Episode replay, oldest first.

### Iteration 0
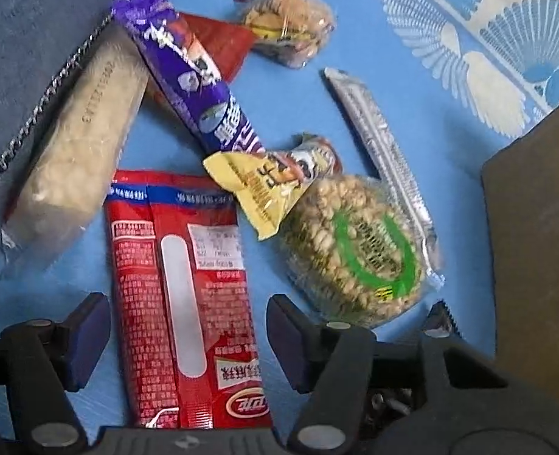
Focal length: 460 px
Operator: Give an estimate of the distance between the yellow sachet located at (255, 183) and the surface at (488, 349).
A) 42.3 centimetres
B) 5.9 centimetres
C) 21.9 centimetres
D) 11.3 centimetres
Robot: C)

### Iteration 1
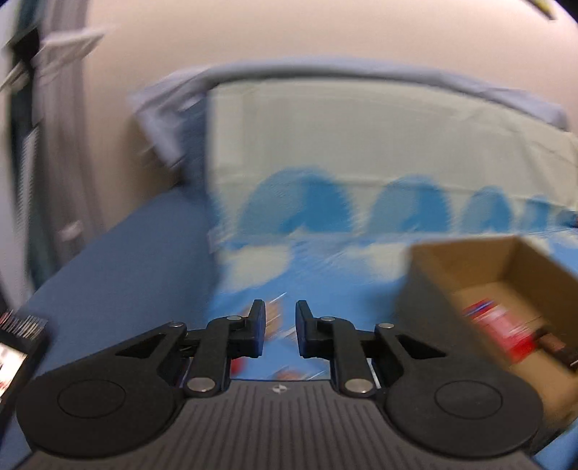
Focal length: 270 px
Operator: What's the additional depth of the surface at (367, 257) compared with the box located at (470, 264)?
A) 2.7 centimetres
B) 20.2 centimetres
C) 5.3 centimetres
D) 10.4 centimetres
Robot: B)
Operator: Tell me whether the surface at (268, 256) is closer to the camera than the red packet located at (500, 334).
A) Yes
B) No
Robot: B)
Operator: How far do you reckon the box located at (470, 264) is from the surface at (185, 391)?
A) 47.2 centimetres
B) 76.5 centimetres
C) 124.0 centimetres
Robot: A)
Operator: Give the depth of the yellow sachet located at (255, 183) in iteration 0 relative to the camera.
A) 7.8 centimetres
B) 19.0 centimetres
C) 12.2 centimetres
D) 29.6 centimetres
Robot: B)
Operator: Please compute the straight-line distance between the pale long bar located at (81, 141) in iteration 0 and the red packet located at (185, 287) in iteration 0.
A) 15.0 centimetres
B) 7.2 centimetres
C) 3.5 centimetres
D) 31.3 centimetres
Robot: B)
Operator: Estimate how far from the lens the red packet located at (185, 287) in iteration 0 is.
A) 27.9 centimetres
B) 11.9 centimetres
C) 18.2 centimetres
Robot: C)
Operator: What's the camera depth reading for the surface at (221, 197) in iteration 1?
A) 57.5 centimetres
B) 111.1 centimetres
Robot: A)
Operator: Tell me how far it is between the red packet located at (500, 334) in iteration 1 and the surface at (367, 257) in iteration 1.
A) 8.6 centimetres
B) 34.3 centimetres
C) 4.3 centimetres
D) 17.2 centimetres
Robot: B)
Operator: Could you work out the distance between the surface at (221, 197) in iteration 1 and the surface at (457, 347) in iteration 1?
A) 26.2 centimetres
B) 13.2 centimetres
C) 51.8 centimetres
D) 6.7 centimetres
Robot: C)
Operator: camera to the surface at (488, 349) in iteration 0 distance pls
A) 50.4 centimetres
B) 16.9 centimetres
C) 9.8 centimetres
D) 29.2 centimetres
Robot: D)
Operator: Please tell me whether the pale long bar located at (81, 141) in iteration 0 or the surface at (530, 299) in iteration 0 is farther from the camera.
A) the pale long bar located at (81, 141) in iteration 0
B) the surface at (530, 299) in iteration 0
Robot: B)
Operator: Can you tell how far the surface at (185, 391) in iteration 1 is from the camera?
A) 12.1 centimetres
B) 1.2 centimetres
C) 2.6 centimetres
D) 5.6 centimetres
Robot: D)
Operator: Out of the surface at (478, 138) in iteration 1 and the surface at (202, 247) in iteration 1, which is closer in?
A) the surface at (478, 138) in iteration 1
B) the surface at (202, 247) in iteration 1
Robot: B)
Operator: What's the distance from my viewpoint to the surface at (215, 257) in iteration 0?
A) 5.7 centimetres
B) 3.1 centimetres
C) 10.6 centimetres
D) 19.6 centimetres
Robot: D)
